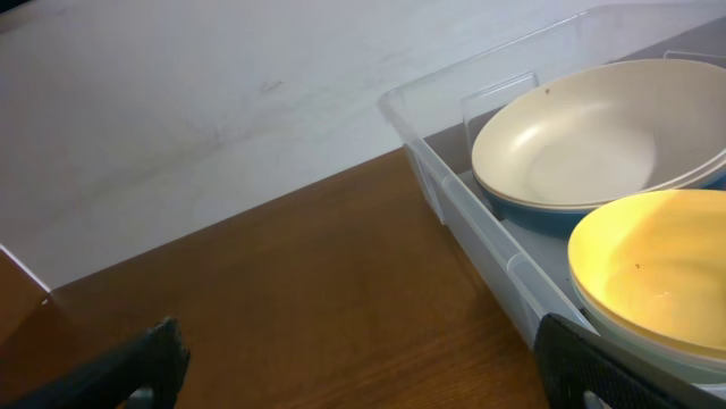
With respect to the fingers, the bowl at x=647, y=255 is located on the right.
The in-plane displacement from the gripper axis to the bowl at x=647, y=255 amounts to 7.6in right and 2.6in down.
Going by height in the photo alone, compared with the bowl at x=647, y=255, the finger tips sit lower.
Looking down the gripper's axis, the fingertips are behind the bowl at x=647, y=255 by 5.4in.
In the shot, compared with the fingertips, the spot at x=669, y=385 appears lower.
